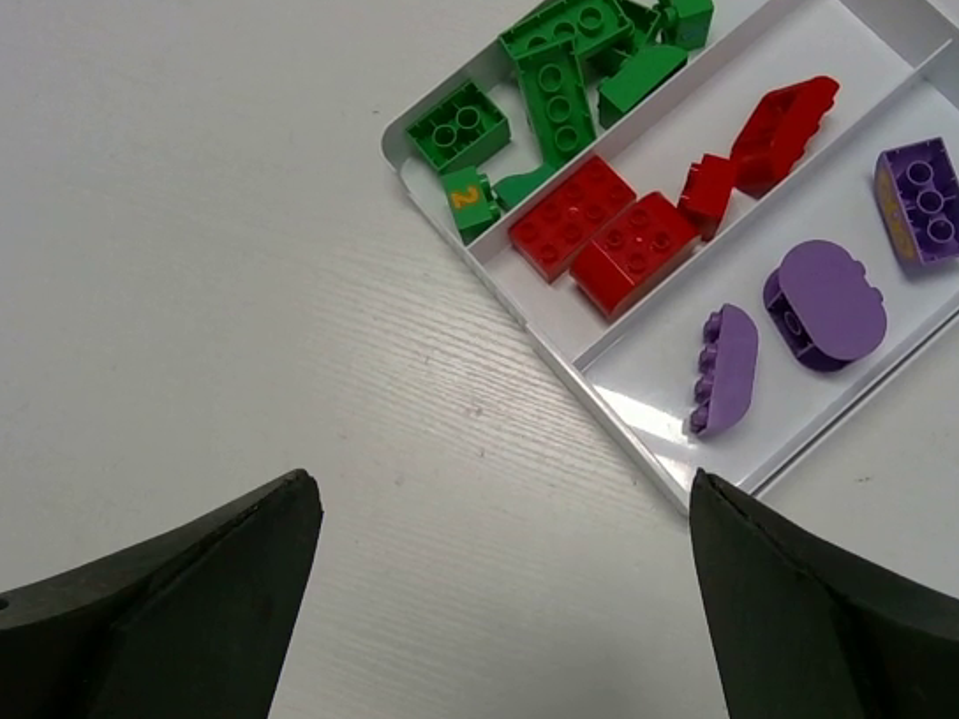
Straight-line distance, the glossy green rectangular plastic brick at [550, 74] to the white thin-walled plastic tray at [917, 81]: 200 millimetres.
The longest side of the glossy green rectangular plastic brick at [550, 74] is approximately 57 millimetres.
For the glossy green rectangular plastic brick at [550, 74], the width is 32 millimetres.
